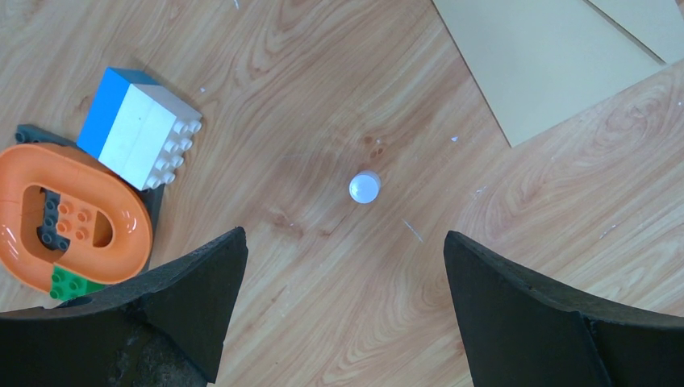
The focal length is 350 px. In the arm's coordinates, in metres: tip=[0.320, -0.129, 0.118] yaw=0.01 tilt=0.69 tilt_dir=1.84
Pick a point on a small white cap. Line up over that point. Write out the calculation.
Small white cap: pixel (364, 185)
Going straight down, the gripper lands at: (371, 195)
Error right in the image ≈ -0.005 m
Error up in the image ≈ 0.006 m
Image right, in the arm's axes = (cos(yaw), sin(yaw)) = (cos(0.01), sin(0.01)) = (1.000, 0.010)
Image up, in the arm's axes = (-sin(yaw), cos(yaw)) = (-0.010, 1.000)
Move = error right × image right + error up × image up = -0.005 × (1.000, 0.010) + 0.006 × (-0.010, 1.000) = (-0.005, 0.006) m
Target = tip + move = (0.320, -0.129) + (-0.005, 0.006) = (0.315, -0.123) m
Distance to move = √((-0.005)² + 0.006²) = 0.008 m
Lined up to begin with (within 0.02 m)? 0.008 < 0.02, so yes
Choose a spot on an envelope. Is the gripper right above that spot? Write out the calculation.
Envelope: pixel (556, 52)
Going straight down, the gripper lands at: (371, 195)
Error right in the image ≈ 0.109 m
Error up in the image ≈ 0.091 m
Image right, in the arm's axes = (cos(yaw), sin(yaw)) = (cos(0.01), sin(0.01)) = (1.000, 0.010)
Image up, in the arm's axes = (-sin(yaw), cos(yaw)) = (-0.010, 1.000)
Move = error right × image right + error up × image up = 0.109 × (1.000, 0.010) + 0.091 × (-0.010, 1.000) = (0.108, 0.092) m
Target = tip + move = (0.320, -0.129) + (0.108, 0.092) = (0.428, -0.037) m
Distance to move = √(0.108² + 0.092²) = 0.142 m
Lined up (within 0.02 m)? 0.142 ≥ 0.02, so no
